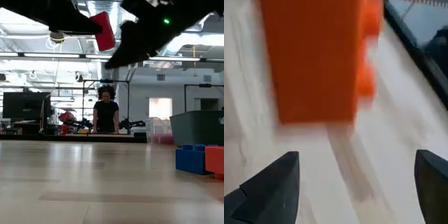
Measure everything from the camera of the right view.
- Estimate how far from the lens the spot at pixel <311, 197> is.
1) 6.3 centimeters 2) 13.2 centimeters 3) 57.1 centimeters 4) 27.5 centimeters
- 4
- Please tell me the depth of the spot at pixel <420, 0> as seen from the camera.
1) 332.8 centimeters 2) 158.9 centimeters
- 1
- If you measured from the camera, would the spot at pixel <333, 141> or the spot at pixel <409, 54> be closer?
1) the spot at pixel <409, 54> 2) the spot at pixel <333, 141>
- 2
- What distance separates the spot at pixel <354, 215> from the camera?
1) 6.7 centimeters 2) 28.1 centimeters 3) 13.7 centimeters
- 2
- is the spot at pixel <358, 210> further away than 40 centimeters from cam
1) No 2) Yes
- 1
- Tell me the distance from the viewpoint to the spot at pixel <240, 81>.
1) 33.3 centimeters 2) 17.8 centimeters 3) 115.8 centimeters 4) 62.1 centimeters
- 1
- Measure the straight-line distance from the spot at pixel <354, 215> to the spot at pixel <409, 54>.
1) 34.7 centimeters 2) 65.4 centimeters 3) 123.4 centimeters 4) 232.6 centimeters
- 1
